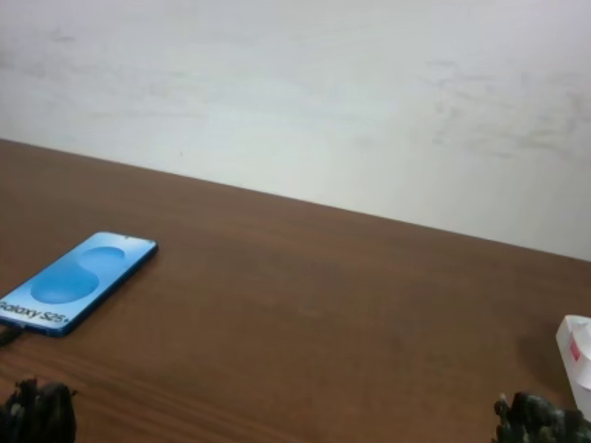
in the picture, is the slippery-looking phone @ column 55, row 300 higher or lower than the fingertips Higher
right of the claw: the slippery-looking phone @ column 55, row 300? No
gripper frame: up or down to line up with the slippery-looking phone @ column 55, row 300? down
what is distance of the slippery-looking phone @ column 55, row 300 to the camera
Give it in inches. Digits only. 15.1
